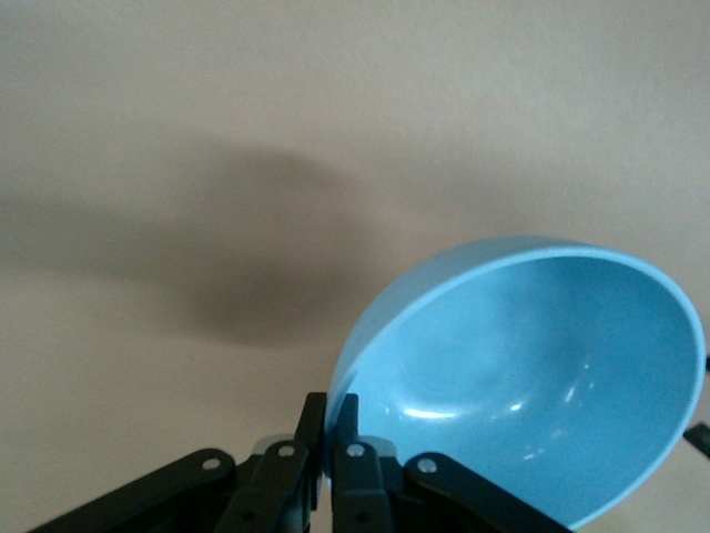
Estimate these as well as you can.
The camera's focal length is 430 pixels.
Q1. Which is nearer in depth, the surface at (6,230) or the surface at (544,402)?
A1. The surface at (544,402).

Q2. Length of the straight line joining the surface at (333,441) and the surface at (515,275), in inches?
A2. 3.8 inches.

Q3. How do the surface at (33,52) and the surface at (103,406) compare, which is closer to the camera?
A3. The surface at (33,52).

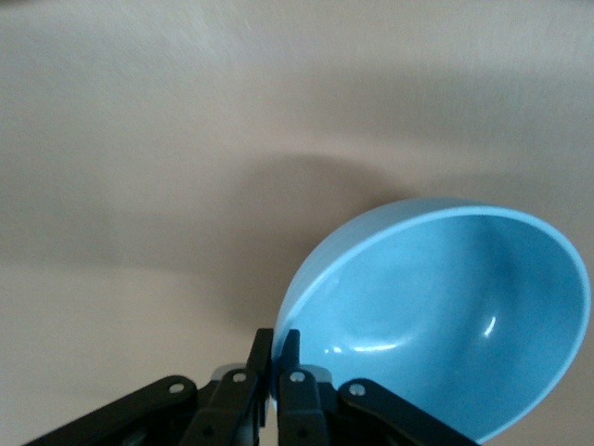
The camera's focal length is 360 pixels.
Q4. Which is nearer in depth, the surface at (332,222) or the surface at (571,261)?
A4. The surface at (571,261).

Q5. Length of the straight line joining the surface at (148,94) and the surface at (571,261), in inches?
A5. 8.3 inches.

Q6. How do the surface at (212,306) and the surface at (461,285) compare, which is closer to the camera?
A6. The surface at (461,285).

